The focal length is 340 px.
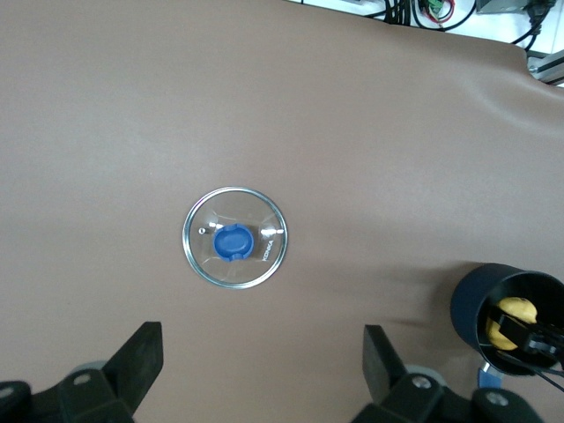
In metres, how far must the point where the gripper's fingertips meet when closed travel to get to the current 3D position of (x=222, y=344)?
0.465

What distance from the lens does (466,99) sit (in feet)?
1.912

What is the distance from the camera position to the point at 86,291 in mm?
569

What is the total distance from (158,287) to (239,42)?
428 mm

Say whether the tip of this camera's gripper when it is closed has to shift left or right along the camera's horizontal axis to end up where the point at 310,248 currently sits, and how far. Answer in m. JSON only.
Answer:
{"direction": "right", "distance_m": 0.055}

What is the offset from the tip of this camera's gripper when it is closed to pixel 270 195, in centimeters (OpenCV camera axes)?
(-1.4, -9.6, 41.1)

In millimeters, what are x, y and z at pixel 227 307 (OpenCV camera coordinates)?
(-98, 159, 585)

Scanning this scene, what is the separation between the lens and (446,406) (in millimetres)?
99

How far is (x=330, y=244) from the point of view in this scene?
0.587 m

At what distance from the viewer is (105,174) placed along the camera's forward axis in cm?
55.7

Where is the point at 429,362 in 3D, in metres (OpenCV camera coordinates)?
(0.262, 0.267, 0.614)

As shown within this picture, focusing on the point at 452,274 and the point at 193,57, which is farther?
the point at 452,274

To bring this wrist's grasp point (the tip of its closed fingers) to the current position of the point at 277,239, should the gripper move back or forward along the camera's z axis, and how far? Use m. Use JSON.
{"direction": "forward", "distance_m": 0.416}

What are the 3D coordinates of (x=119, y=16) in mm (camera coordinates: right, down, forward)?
(-263, -317, 539)

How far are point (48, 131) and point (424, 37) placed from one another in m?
0.639

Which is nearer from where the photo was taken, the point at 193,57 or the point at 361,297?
the point at 193,57

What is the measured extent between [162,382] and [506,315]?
57.5cm

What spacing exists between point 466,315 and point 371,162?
0.296 metres

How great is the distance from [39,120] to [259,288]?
0.451 meters

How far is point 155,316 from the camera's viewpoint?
22.80 inches

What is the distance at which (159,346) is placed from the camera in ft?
0.484

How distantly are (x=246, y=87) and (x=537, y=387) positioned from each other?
2.470ft

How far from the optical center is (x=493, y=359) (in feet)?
1.820

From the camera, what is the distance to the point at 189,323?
1.914 feet

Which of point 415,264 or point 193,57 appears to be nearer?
point 193,57
